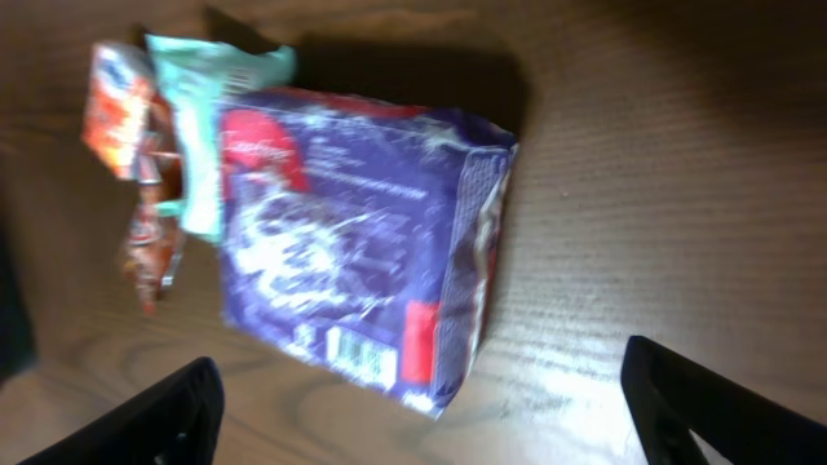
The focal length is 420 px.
1. left/right + up/down from the gripper axis to the purple packet near column 366, row 180
Jog 16 mm to the left and 25 mm up.
2. Report the depth value at the purple packet near column 366, row 180.
About 150 mm from the camera.
